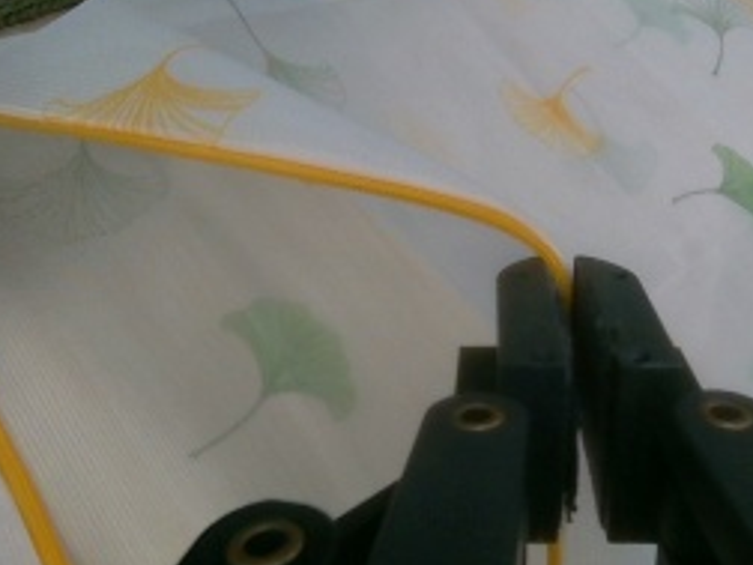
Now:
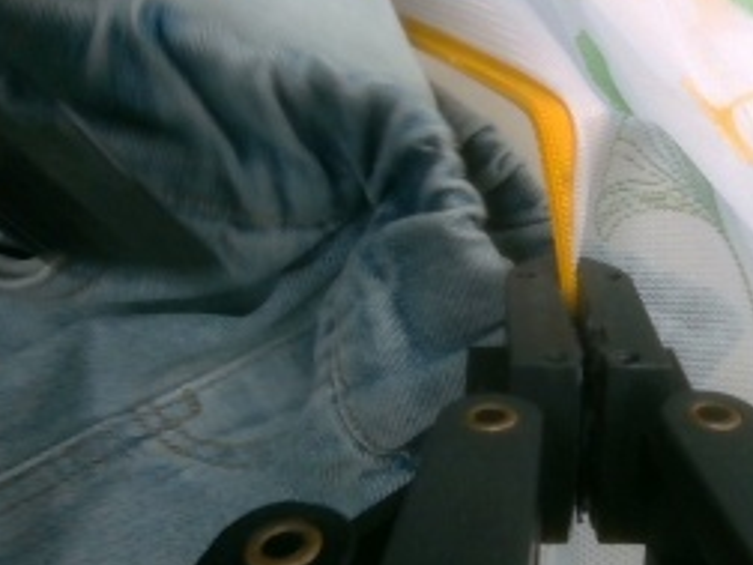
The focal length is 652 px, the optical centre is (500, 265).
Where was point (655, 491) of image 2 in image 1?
on the gripper
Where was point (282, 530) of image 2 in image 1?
on the gripper
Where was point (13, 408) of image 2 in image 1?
out of view
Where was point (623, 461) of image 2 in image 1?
on the gripper
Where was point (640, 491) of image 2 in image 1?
on the gripper
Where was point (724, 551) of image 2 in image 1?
on the gripper
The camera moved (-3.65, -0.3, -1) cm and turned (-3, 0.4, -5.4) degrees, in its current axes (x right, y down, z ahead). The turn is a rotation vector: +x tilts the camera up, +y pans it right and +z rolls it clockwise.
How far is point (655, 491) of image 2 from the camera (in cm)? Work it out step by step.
Match in image 1: it moves with the camera, so can't triangulate
Depth by eye ~ 7.5 cm
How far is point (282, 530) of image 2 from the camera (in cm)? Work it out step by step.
Match in image 1: it moves with the camera, so can't triangulate
Depth by eye ~ 5.7 cm
